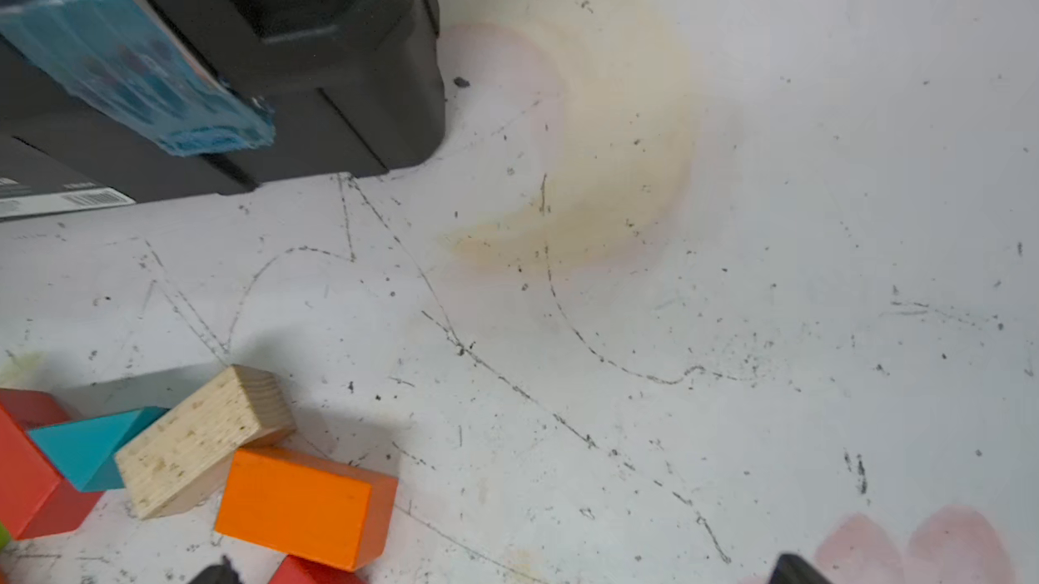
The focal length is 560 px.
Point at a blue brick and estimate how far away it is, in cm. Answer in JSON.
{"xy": [79, 445], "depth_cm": 23.3}
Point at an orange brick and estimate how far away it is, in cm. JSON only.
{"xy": [300, 504], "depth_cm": 21.3}
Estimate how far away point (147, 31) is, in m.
0.152
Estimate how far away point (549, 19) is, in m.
0.284
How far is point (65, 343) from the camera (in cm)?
28.1
